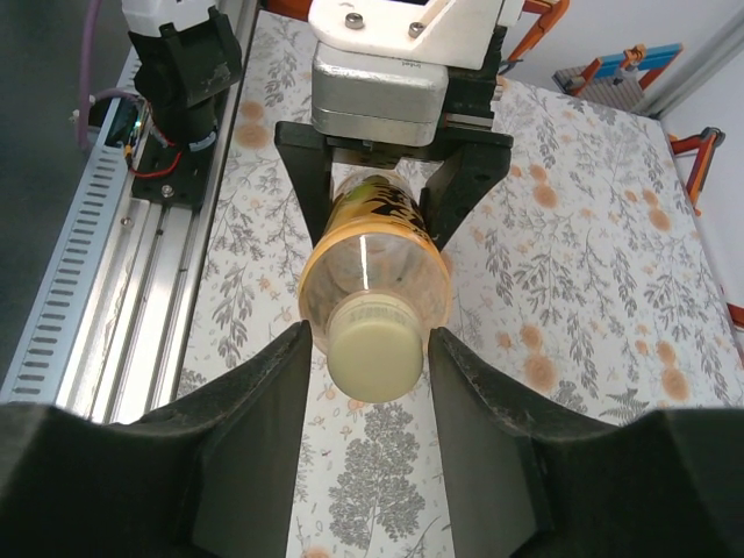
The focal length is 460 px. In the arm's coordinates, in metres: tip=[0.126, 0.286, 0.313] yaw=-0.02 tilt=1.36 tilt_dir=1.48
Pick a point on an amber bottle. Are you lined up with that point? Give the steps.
Amber bottle: at (374, 273)
Going straight down, the gripper lands at: (368, 335)
Offset right in the picture: about 0.004 m
Offset up in the picture: about 0.027 m
Picture right, in the arm's axes = (cos(yaw), sin(yaw)) = (cos(-0.02), sin(-0.02)) = (1.000, -0.020)
Picture up, in the arm's axes = (-sin(yaw), cos(yaw)) = (0.020, 1.000)
Move = offset right * picture right + offset up * picture up = 0.004 * (1.000, -0.020) + 0.027 * (0.020, 1.000) = (0.005, 0.027) m
Target = tip + move = (0.126, 0.286) + (0.005, 0.027) = (0.131, 0.313) m
Distance to move = sqrt(0.005^2 + 0.027^2) = 0.027 m
Lined up (within 0.02 m)? 0.027 >= 0.02, so no
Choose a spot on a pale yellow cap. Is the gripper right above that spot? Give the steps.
Pale yellow cap: at (374, 356)
Going straight down, the gripper lands at: (368, 335)
Offset right in the picture: about 0.001 m
Offset up in the picture: about -0.008 m
Picture right, in the arm's axes = (cos(yaw), sin(yaw)) = (cos(-0.02), sin(-0.02)) = (1.000, -0.020)
Picture up, in the arm's axes = (-sin(yaw), cos(yaw)) = (0.020, 1.000)
Move = offset right * picture right + offset up * picture up = 0.001 * (1.000, -0.020) + (-0.008) * (0.020, 1.000) = (0.001, -0.008) m
Target = tip + move = (0.126, 0.286) + (0.001, -0.008) = (0.127, 0.278) m
Distance to move = sqrt(0.001^2 + (-0.008)^2) = 0.008 m
Lined up (within 0.02 m)? 0.008 < 0.02, so yes
